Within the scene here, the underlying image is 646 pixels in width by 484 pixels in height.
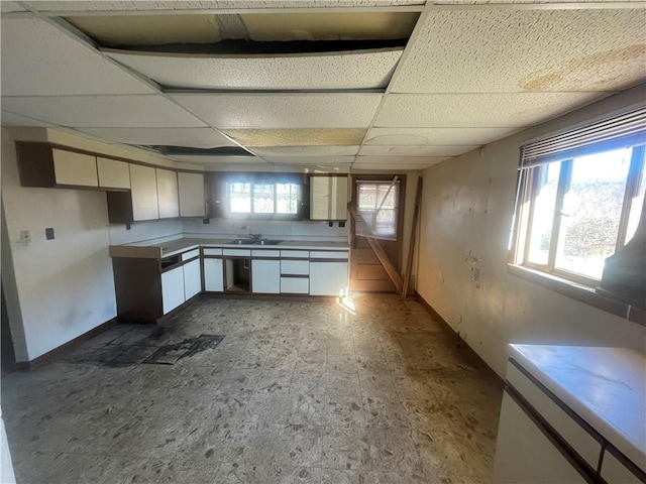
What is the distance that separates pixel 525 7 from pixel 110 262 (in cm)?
429

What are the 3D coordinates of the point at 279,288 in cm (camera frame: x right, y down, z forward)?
(-72, 77, 426)

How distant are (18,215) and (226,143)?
195cm

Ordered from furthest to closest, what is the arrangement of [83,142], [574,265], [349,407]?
[83,142]
[349,407]
[574,265]

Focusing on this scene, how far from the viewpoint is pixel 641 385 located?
1008 millimetres

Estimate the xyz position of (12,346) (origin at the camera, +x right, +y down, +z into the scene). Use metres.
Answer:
(-2.87, 0.97, 2.40)

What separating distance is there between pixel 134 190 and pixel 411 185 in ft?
13.6

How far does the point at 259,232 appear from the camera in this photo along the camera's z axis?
478cm

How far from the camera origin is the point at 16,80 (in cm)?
133

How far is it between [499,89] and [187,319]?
4.01 m

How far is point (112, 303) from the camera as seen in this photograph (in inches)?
131

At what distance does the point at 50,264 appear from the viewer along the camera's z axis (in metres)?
2.60

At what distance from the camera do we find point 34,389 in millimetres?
2182

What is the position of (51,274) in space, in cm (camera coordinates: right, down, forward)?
(-273, 33, 261)

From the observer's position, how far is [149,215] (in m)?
3.60

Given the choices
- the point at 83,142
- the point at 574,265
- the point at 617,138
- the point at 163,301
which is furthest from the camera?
the point at 163,301

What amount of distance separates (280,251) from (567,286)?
134 inches

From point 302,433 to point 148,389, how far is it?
1.40 m

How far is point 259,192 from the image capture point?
4.49 m

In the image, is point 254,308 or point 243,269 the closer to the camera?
point 254,308

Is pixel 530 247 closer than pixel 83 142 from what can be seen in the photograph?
Yes

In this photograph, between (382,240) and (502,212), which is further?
(382,240)

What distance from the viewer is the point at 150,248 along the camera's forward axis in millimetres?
3262
